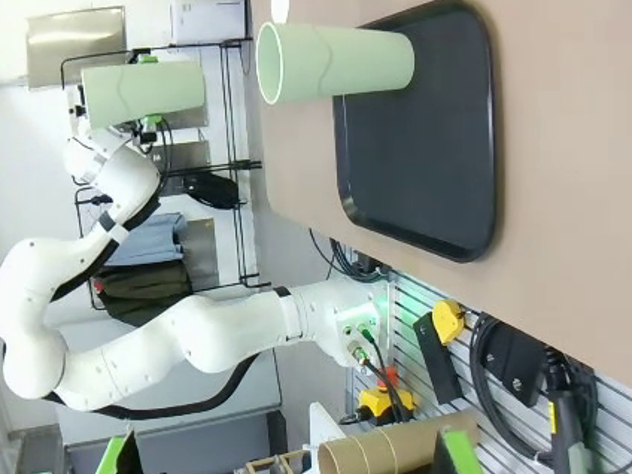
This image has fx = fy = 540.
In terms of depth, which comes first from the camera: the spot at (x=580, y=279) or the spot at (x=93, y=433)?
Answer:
The spot at (x=580, y=279), by the look of it.
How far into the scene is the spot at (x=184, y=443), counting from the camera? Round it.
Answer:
Depth: 467cm.
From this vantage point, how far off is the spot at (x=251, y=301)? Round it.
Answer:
99cm or so.
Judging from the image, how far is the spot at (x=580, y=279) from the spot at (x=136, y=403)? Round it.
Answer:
It's about 447cm.
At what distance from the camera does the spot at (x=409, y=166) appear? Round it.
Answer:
Somewhere near 62cm.
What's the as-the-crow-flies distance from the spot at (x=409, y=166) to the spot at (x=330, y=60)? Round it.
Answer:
Estimated: 16cm.
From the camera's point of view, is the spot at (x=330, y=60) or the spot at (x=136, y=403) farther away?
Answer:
Farther: the spot at (x=136, y=403)
